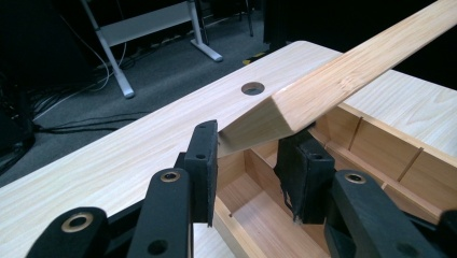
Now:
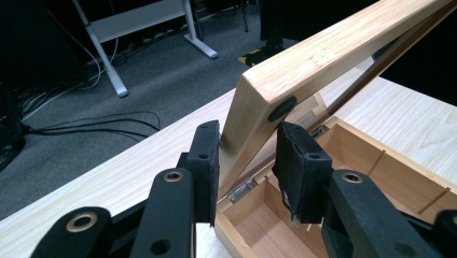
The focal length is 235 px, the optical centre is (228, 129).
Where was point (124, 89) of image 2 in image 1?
[131, 91]
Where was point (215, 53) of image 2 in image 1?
[219, 56]
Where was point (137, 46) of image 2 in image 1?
[145, 51]
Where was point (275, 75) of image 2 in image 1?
moved
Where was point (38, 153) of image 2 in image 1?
[46, 150]
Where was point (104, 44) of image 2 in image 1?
[112, 48]
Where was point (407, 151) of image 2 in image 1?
[394, 126]
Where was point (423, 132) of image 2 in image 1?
[410, 111]
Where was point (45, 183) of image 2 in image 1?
hidden
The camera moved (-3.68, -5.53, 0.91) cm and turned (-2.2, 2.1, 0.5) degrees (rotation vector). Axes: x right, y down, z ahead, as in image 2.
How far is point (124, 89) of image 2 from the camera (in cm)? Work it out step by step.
Same point in image 1: (131, 91)
Lens distortion: small
Without the rotation = (131, 91) rotated by (2.2, -2.1, -0.5) degrees = (120, 82)
Parallax in y = 82 - 89 = -7 px, too small to triangulate
Depth ≈ 165.5 cm
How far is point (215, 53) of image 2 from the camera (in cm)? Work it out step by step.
Same point in image 1: (219, 56)
Lens distortion: small
Without the rotation = (219, 56) rotated by (2.2, -2.1, -0.5) degrees = (209, 46)
Parallax in y = 46 - 53 = -7 px, too small to triangulate
Depth ≈ 191.3 cm
